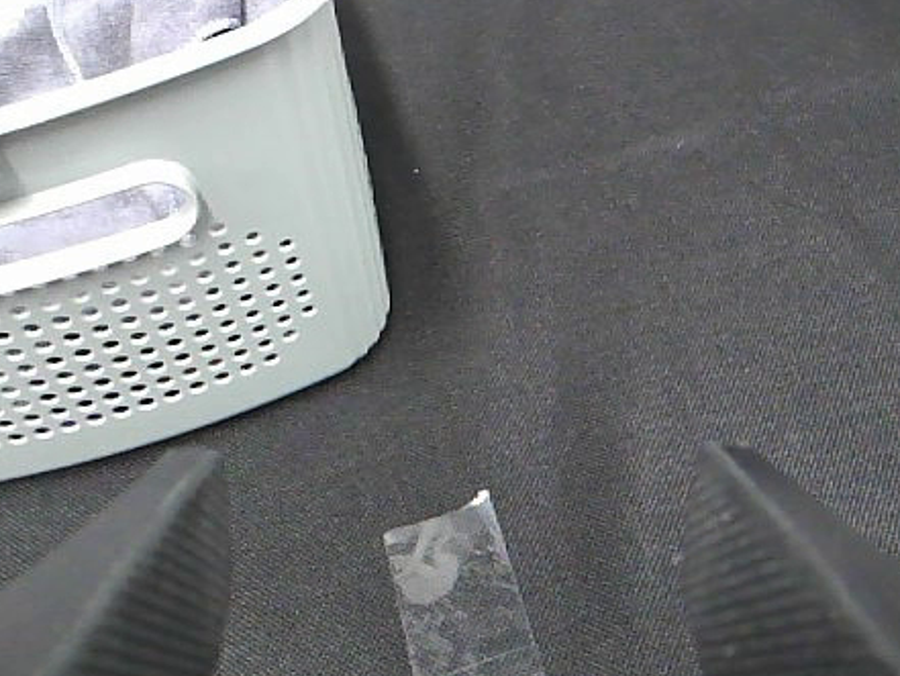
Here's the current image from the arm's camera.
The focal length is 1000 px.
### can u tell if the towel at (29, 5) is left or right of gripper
Left

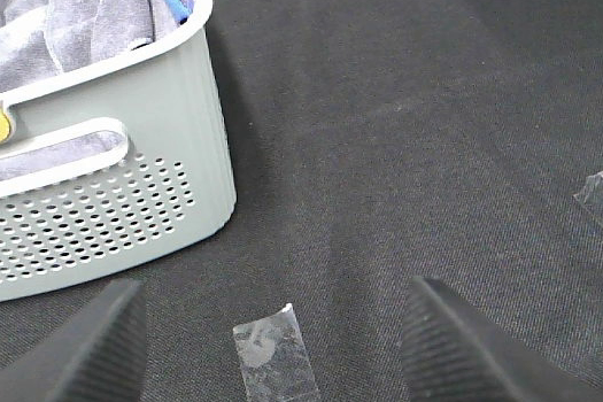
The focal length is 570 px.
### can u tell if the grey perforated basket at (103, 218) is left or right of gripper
Left

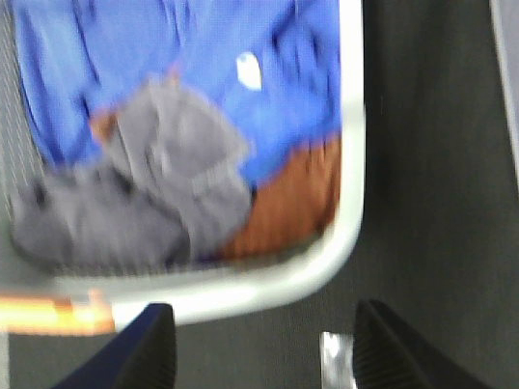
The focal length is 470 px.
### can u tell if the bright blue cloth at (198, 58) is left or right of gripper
Left

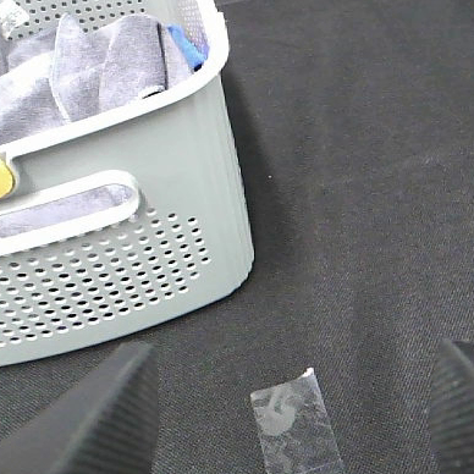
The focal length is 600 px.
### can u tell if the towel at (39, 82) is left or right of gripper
Left

